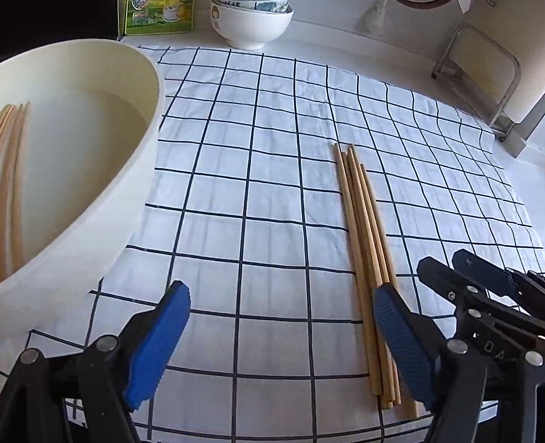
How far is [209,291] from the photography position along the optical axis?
18.4 cm

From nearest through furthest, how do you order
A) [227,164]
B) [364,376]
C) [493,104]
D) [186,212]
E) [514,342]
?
[514,342] < [364,376] < [186,212] < [227,164] < [493,104]

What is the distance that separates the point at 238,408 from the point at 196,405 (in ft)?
0.078

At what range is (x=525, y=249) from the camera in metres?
0.269

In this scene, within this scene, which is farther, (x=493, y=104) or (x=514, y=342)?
(x=493, y=104)

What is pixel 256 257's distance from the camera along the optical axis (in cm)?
20.5

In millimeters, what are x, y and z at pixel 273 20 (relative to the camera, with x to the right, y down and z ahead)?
(-1, -290, 354)

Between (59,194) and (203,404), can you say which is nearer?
(203,404)

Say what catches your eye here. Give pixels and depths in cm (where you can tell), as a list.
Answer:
- white basin (139,137)
- checked cloth (283,137): 28.9 cm

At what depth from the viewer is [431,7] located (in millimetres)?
370

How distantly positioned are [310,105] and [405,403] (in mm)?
325

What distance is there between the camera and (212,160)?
251 mm

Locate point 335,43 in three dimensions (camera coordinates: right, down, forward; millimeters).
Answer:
(122, -351, 494)

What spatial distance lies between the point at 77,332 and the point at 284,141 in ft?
0.804

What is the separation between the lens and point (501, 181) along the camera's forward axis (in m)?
0.341

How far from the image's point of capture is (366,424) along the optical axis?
0.145m

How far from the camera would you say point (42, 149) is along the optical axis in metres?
0.192

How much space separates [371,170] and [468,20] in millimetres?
496
